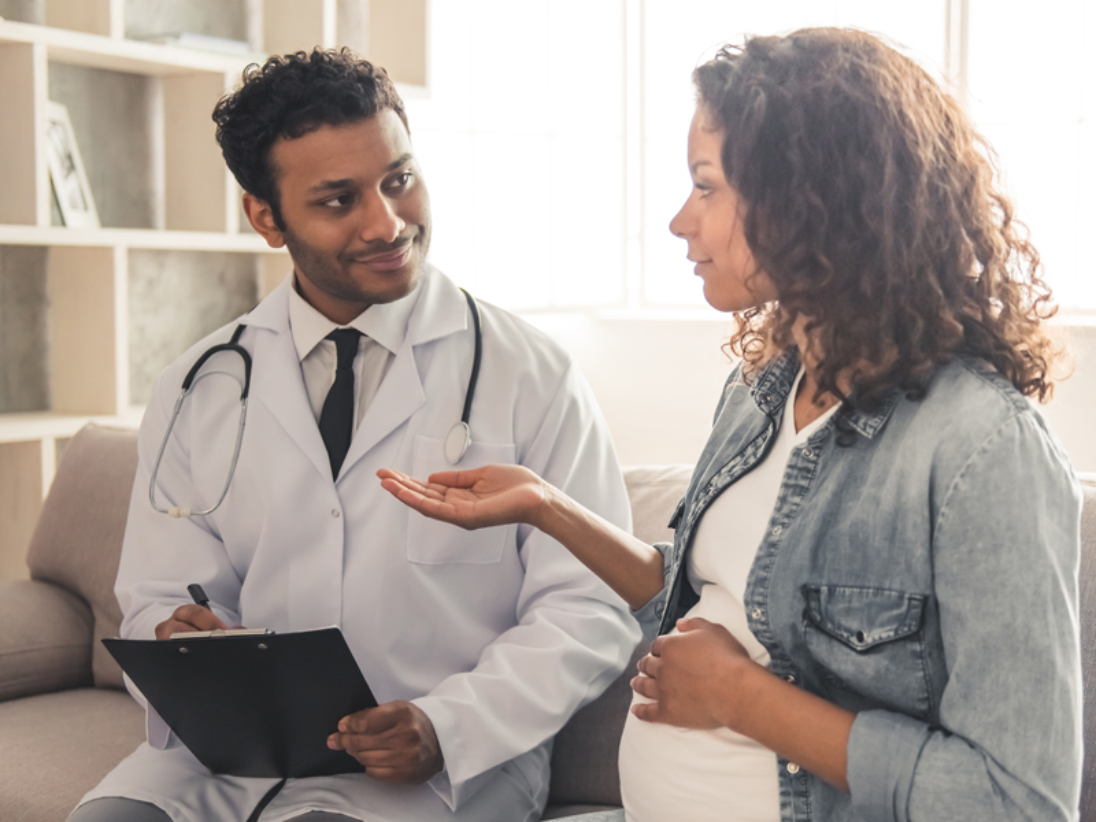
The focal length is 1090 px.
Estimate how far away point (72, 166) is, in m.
2.795
